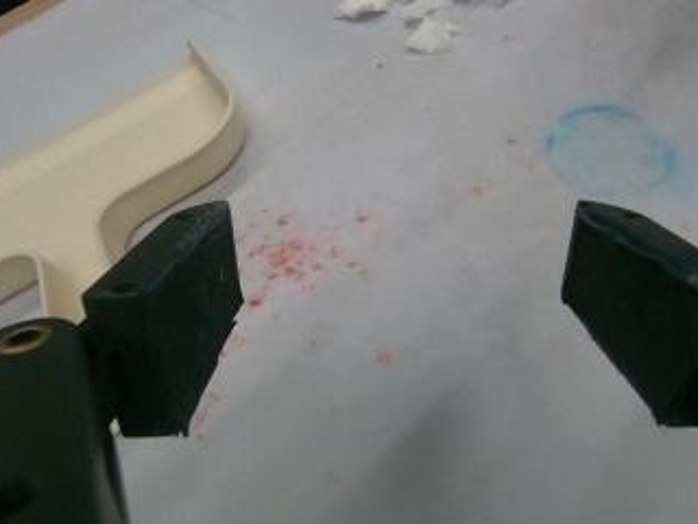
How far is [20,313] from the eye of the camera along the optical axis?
19.9 cm

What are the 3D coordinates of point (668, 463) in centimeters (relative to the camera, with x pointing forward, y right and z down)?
(11.7, 8.3, 5.3)

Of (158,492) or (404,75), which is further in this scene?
(404,75)

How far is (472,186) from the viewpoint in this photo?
182 millimetres

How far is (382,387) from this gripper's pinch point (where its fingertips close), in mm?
58

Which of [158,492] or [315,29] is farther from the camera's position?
[315,29]

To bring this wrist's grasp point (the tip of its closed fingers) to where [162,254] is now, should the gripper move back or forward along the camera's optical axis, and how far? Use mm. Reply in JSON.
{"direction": "back", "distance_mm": 23}

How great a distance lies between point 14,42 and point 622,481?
0.433 meters

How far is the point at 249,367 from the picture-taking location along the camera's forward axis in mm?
161

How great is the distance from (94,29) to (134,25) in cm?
3.1

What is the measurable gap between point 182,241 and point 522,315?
0.107 meters

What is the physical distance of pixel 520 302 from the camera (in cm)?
15.1

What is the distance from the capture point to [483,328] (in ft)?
0.490

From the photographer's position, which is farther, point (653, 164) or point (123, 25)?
point (123, 25)

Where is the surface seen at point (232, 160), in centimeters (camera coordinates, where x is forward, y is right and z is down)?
(22.1, -5.3, -4.7)

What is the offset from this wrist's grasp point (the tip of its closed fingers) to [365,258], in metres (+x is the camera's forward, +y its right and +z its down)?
(0.067, -0.005, 0.003)

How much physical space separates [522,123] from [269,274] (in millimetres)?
121

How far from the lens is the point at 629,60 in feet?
0.657

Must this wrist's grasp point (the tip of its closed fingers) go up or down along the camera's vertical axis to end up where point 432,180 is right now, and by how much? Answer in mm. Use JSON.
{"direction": "up", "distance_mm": 28}

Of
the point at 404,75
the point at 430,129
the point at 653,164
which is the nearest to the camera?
the point at 653,164

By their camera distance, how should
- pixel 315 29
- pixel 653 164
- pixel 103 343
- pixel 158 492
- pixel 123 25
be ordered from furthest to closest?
1. pixel 123 25
2. pixel 315 29
3. pixel 653 164
4. pixel 158 492
5. pixel 103 343

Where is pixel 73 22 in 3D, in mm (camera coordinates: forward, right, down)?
(342, -193, -168)

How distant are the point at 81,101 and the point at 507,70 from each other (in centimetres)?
23.5

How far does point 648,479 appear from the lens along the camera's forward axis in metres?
0.117

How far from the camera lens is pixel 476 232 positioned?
170 mm

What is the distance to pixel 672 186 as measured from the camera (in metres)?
0.161
